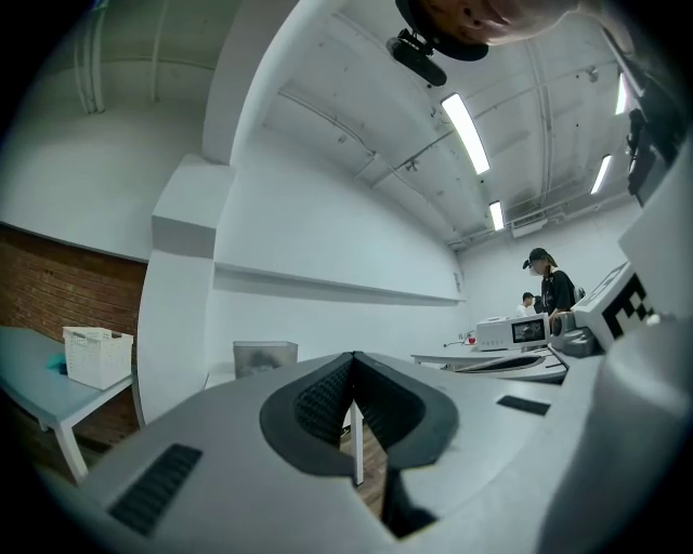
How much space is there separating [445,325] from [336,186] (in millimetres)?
3155

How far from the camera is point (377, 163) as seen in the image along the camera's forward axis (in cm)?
182.9

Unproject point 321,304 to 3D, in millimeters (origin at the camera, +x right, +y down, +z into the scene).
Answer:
(-231, 251, 1393)

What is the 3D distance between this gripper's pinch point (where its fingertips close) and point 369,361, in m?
0.02

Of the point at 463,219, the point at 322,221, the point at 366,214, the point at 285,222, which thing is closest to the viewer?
the point at 285,222

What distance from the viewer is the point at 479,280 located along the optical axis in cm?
382.7

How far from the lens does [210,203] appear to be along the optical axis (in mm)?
724

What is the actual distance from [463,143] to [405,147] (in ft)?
2.40

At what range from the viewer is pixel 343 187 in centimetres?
177.6

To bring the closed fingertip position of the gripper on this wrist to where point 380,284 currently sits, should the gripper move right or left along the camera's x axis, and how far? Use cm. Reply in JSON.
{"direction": "right", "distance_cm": 34.5}

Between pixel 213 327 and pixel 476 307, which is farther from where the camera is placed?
pixel 476 307

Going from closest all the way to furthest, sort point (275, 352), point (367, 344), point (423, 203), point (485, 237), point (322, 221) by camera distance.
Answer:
point (275, 352) → point (322, 221) → point (367, 344) → point (423, 203) → point (485, 237)

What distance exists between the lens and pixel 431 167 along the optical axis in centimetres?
197.7

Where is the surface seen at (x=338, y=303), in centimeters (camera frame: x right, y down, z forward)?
(-8.7, 26.0, 150.8)

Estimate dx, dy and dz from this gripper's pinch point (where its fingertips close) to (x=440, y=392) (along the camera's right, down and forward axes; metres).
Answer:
(0.028, -0.007, -0.059)

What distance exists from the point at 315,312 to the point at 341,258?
53.3 centimetres

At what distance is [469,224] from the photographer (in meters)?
3.29

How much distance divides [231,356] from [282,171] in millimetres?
1548

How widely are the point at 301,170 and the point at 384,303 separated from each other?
1732 mm

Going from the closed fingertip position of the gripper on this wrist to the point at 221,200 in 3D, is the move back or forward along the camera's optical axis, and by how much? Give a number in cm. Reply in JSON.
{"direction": "forward", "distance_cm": 65.9}

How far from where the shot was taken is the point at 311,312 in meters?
1.32

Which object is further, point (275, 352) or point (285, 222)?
point (285, 222)

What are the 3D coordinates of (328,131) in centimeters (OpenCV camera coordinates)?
(-20.7, -157.3, 143.1)

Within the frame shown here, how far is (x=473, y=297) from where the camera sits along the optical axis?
12.775ft

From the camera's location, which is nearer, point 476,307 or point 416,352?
point 416,352

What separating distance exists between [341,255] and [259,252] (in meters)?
0.71

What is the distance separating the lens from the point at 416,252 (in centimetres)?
251.5
